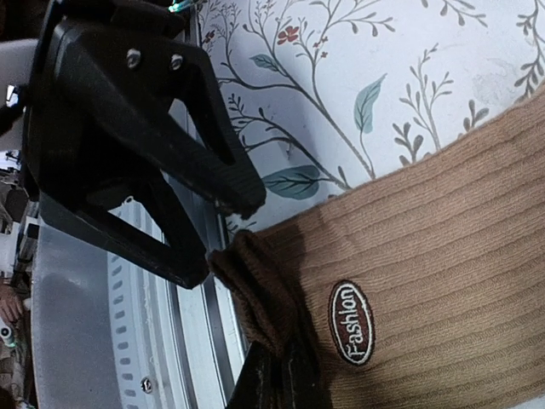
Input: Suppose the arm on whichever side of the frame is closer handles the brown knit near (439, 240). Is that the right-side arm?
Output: yes
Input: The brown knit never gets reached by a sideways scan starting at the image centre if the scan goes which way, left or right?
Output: left
